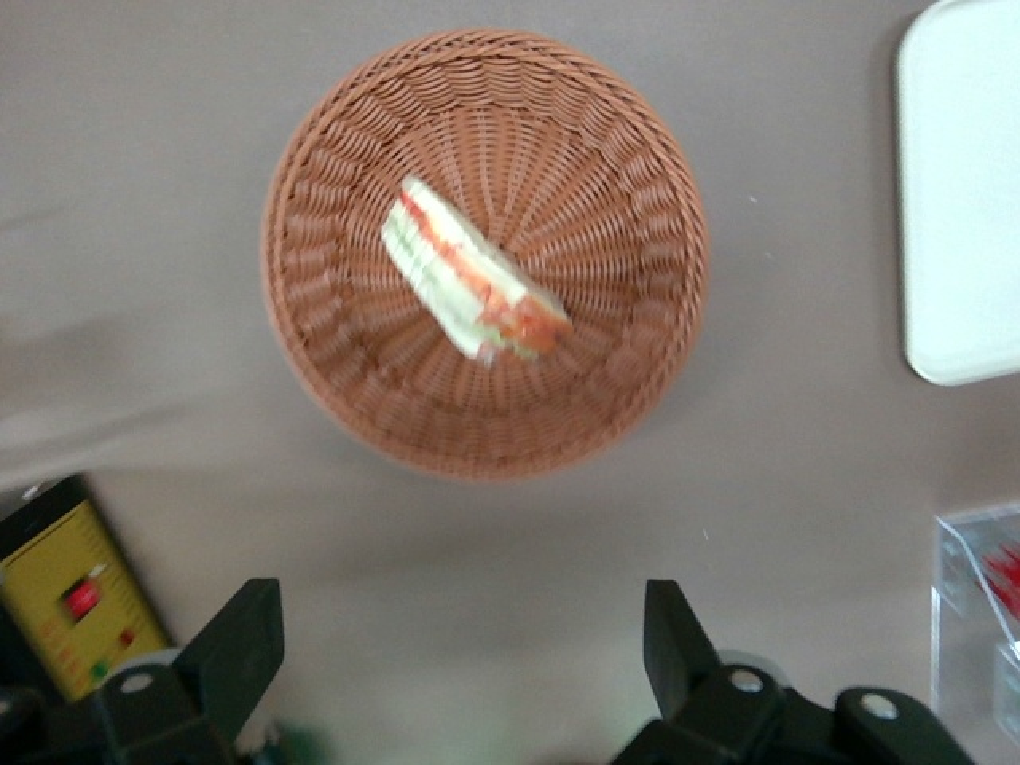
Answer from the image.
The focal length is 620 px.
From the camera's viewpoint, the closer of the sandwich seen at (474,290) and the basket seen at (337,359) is the sandwich.
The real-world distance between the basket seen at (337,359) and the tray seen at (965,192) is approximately 461 millimeters.
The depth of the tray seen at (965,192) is 434 millimeters.
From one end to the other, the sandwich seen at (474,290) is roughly 140 millimeters.
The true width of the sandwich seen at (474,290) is 55 millimeters.
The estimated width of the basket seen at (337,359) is 287 millimeters.
